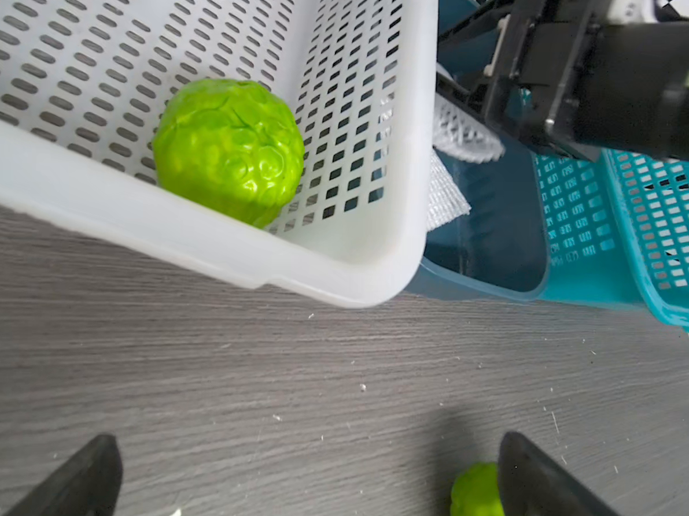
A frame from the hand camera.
### Is the bare apple leftward or rightward of the gripper? Reply in plain English.
Confirmed: left.

### How far ahead, along the approach direction, is the bare apple from the gripper fingers? Reply in plain English.
0.09 m from the fingertips.

### In the gripper's camera frame: up or down to point at the bare apple? Reply in plain English.
Camera frame says up.

